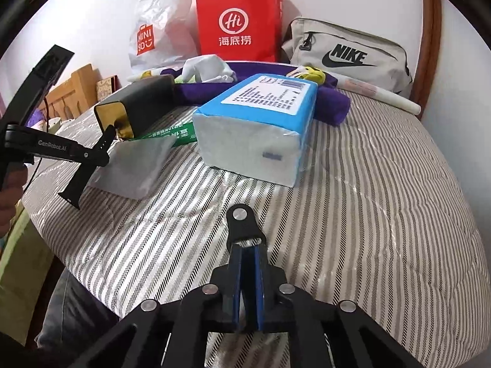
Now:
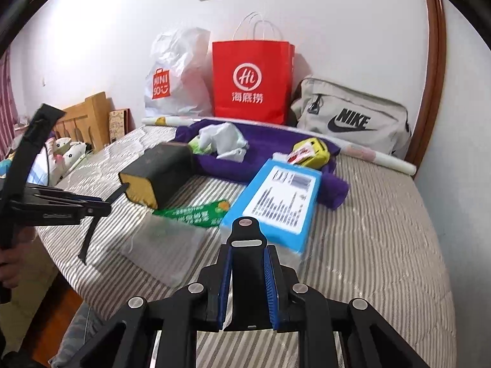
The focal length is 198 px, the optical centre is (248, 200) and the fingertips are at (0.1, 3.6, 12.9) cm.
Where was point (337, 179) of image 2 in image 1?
[336, 92]
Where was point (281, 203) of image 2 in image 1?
[269, 94]
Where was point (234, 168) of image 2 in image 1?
[219, 88]
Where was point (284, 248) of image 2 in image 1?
[275, 127]
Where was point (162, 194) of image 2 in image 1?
[138, 120]
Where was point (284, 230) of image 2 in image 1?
[274, 111]
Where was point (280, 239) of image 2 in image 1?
[268, 120]
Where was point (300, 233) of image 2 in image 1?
[294, 115]
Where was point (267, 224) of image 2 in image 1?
[252, 107]
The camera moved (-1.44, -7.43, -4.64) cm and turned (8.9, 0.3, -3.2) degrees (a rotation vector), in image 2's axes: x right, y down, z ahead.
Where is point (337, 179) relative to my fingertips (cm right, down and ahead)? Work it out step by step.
Same point in image 1: (336, 92)
Lens distortion: too large to triangulate
Estimated depth ≈ 29.4 cm
Right of the camera ≈ 14.4 cm
Down from the camera ≈ -3.5 cm
From the fingertips = (right, down, depth) − fingertips = (14.4, -3.5, 29.4) − (0.1, 3.6, 12.9) = (14.3, -7.1, 16.5) cm
Would closing now pinch that exact spot? no
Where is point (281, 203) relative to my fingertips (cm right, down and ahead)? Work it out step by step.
Same point in image 1: (269, 94)
Lens distortion: too large to triangulate
Estimated depth ≈ 22.5 cm
Right of the camera ≈ 3.9 cm
Down from the camera ≈ 0.4 cm
From the fingertips = (right, down, depth) − fingertips = (3.9, 0.4, 22.5) − (0.1, 3.6, 12.9) = (3.8, -3.2, 9.6) cm
Would closing now pinch that exact spot? no
